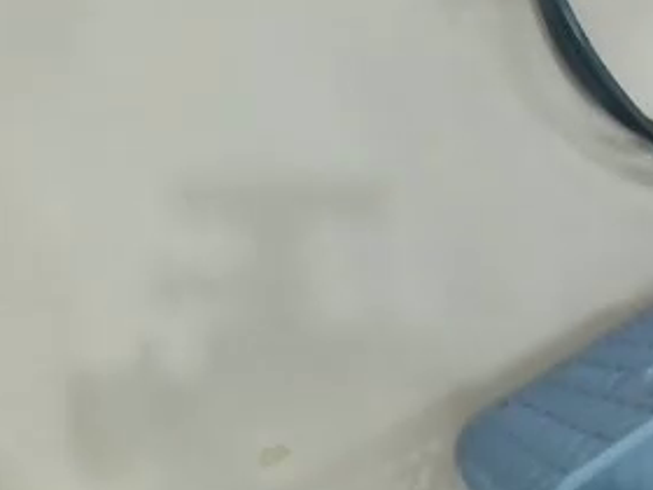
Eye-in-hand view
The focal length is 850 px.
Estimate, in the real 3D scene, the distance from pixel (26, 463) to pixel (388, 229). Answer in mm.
approximately 179 mm
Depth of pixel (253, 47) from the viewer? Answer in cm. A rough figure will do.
approximately 34 cm
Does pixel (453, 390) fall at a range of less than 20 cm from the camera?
no
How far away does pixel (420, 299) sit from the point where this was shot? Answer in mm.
approximately 348 mm
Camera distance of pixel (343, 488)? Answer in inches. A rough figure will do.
approximately 13 in
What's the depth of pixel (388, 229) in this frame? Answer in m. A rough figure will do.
approximately 0.35 m
